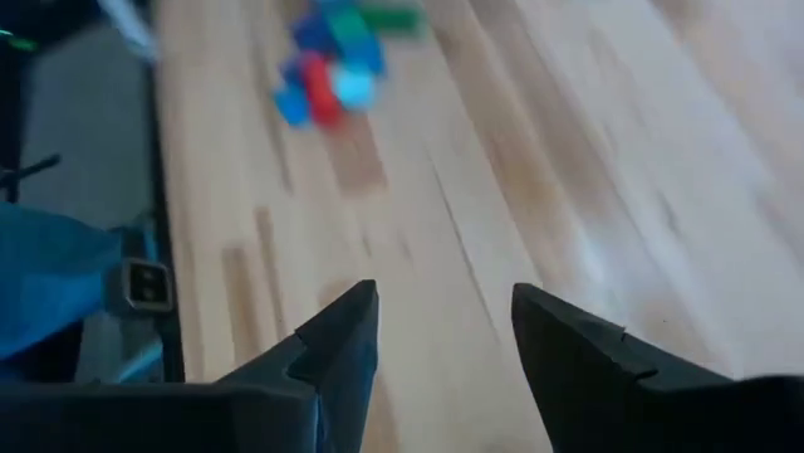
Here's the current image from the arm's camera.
### What forward advance puts the fingertips level with the green block near (x=347, y=24)?
(a) 33.7 centimetres (b) 13.4 centimetres (c) 21.3 centimetres (d) 53.5 centimetres
a

### The green block near (x=347, y=24) sideways from the fingers: how far?
(a) left by 6.9 centimetres (b) right by 6.9 centimetres
a

### distance camera the blue block near (x=292, y=101)
(a) 68.2 centimetres (b) 22.9 centimetres (c) 13.3 centimetres (d) 39.5 centimetres
d

### Work out how much the end effector should move sideways and vertically to point at the blue block near (x=292, y=101).
(a) left by 12.3 centimetres, down by 3.3 centimetres (b) left by 12.3 centimetres, up by 3.3 centimetres (c) right by 12.3 centimetres, down by 3.3 centimetres (d) right by 12.3 centimetres, up by 3.3 centimetres
b

